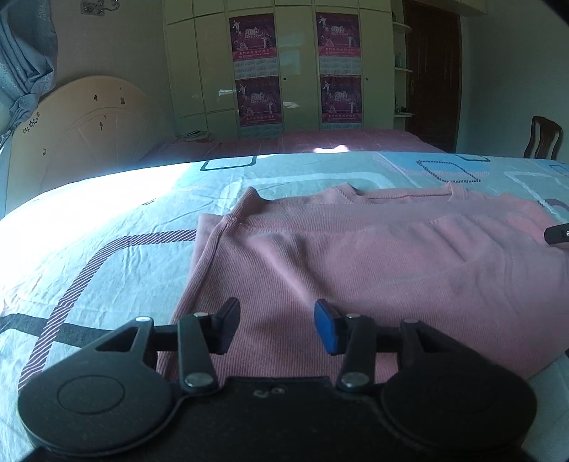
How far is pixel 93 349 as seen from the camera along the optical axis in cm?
6.4

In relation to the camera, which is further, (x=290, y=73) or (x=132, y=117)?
(x=290, y=73)

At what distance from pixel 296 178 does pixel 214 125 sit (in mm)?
2236

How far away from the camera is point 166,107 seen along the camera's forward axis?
79.67 inches

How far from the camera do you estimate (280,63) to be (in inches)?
78.08

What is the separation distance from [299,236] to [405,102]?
316.6 centimetres

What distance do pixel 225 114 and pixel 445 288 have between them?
2.49 meters

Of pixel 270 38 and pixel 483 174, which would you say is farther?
pixel 270 38

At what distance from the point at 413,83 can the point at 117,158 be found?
3095 millimetres

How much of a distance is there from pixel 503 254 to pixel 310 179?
0.29m

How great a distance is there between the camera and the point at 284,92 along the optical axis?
84.37 inches

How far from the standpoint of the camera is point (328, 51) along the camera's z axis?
1913 millimetres

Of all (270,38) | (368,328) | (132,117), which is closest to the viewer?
(368,328)

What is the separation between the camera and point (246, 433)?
44 mm

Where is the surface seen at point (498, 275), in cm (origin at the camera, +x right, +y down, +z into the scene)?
(20.0, 3.2, 17.8)

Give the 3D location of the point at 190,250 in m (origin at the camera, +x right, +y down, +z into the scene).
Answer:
(-0.094, 0.010, 0.271)

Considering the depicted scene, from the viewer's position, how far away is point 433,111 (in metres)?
2.60

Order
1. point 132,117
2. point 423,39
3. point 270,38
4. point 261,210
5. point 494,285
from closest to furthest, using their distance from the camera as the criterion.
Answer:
point 494,285 → point 261,210 → point 132,117 → point 270,38 → point 423,39

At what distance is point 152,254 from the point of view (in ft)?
0.89

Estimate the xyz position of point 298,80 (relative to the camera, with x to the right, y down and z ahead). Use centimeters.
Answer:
(17.4, -145.6, 207.9)

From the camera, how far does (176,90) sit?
2.07 meters

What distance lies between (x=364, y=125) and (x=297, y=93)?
72.6 centimetres

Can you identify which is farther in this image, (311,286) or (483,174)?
(483,174)
